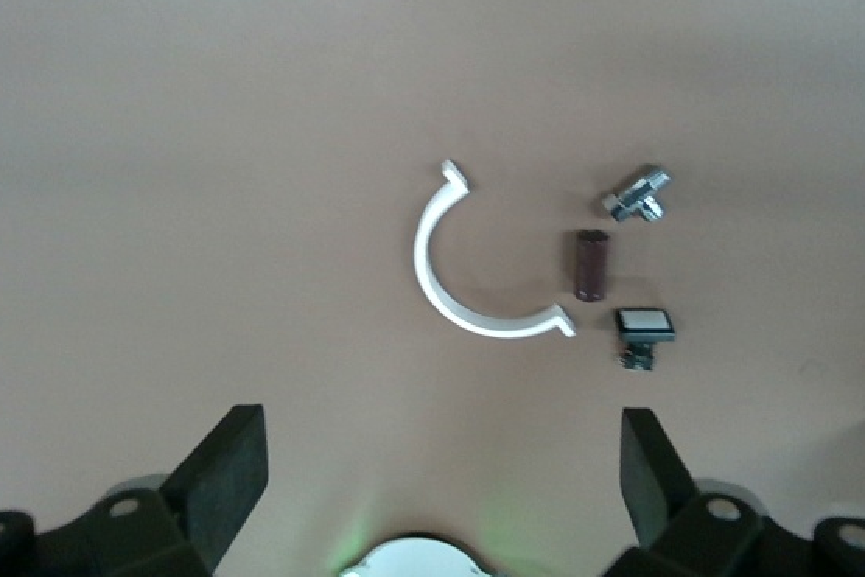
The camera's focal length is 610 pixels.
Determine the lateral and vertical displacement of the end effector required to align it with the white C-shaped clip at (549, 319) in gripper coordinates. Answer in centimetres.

7.5 right, 7.3 down

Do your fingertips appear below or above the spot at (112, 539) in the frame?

above

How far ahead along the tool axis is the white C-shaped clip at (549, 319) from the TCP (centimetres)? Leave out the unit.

40.0

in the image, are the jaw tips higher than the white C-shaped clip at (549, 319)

no

